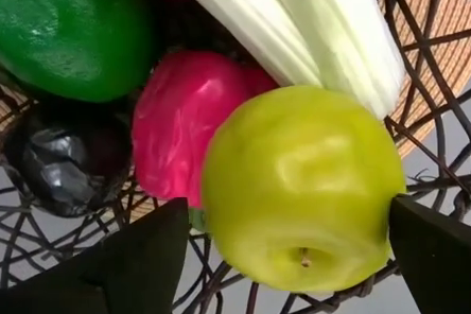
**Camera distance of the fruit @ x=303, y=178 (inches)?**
The fruit @ x=303, y=178 sits about 3.9 inches away.

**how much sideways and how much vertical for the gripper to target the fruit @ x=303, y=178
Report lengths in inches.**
0.1 inches right and 0.6 inches up should do it.

